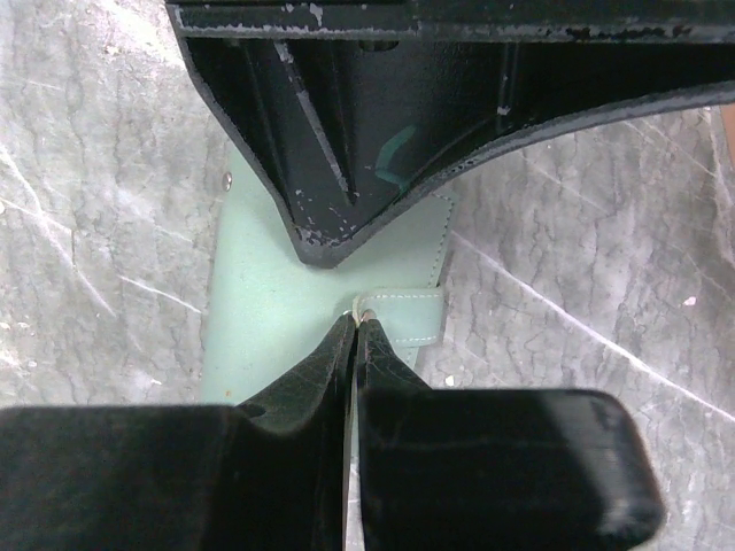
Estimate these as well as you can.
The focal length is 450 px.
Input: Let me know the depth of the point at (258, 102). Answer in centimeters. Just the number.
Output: 10.1
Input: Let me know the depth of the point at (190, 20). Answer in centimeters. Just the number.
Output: 7.7
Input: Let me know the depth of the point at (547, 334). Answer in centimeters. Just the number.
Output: 18.6
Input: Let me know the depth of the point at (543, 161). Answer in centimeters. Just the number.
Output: 17.4
